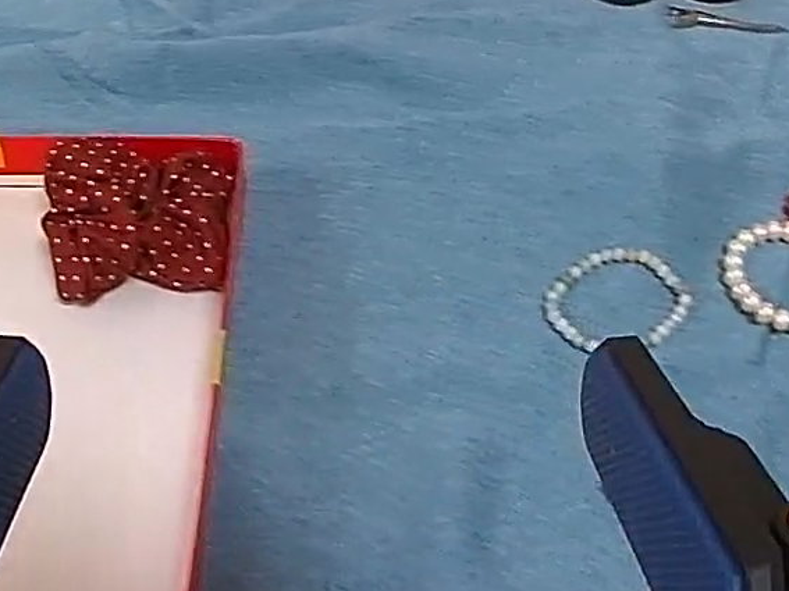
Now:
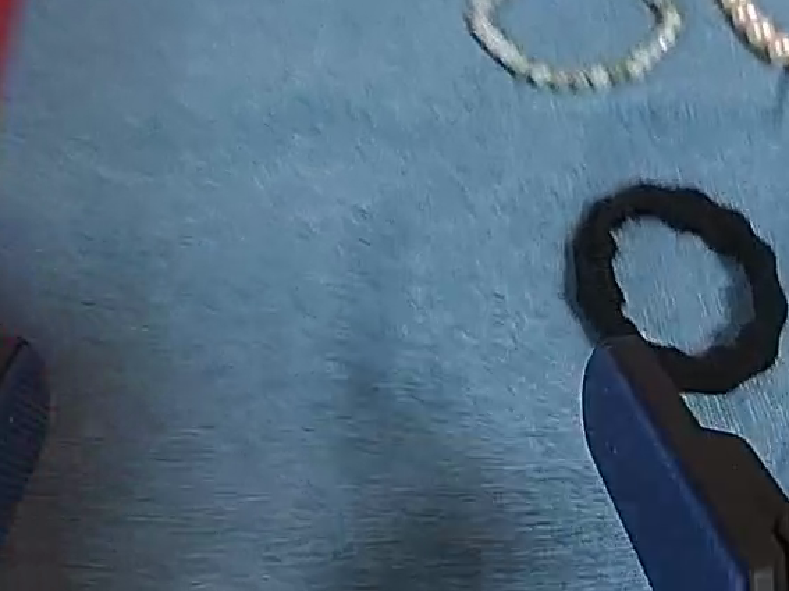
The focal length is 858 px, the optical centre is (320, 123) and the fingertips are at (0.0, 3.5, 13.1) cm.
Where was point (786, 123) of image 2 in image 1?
[765, 366]
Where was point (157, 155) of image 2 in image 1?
[341, 407]
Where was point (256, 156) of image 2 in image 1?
[404, 406]
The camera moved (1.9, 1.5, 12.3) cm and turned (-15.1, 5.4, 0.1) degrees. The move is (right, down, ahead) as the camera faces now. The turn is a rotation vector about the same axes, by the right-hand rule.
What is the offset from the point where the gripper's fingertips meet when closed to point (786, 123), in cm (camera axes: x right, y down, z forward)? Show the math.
In image 1: (765, 366)
Lens distortion: too large to triangulate
Depth by eye ≈ 23.2 cm
Right of the camera ≈ 14.1 cm
Down from the camera ≈ 0.0 cm
From the fingertips = (right, down, depth) - fingertips = (14.1, 0.0, 23.2) - (0.0, 3.5, 13.1) = (14.1, -3.5, 10.1) cm
Is that point where the fingertips would close? no
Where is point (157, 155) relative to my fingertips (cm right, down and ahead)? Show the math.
In image 1: (341, 407)
Lens distortion: small
Corrected for the turn = (341, 407) rotated by (15.1, -5.4, -0.1) degrees = (261, 171)
Shift in x = 261 - 157 = 104 px
Pixels from centre = 261 - 320 = -59 px
Depth = (focal length · move right - pixels from centre · move ahead) / shift = (858 · 1.9 - (-59) · 12.3) / 104 = (1630.2 - (-725.7)) / 104 = 2355.9 / 104 = 22.7 cm
Right of the camera = (x - centre x) · depth / focal length = (157 - 320) · 22.7 / 858 = -4.3 cm
Down from the camera = (y - centre y) · depth / focal length = (155 - 123) · 22.7 / 858 = 0.8 cm
From the fingertips = (right, down, depth) - fingertips = (-4.3, 0.8, 22.7) - (0.0, 3.5, 13.1) = (-4.3, -2.7, 9.6) cm
Is that point where the fingertips would close? no
